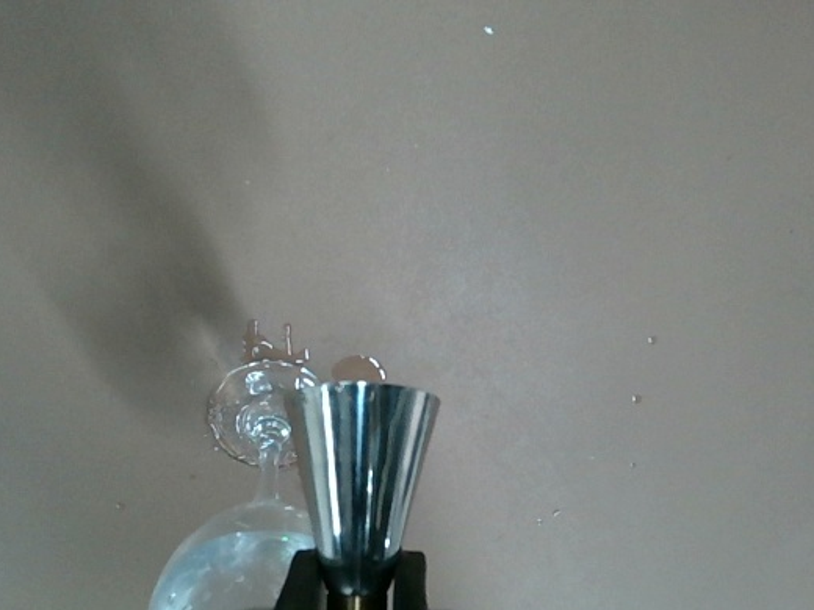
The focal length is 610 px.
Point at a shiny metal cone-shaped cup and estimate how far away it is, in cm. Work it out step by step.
Location: (362, 434)
Edge pixels: (321, 561), (368, 384)
Apparent span = sqrt((368 - 321)^2 + (561 - 384)^2) = 183 px
True span: about 4.4 cm
Depth = focal length * true span / apparent span = 610 * 4.4 / 183 = 14.7 cm
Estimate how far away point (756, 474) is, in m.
0.419
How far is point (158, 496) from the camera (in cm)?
35.7
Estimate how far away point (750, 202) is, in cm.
32.1
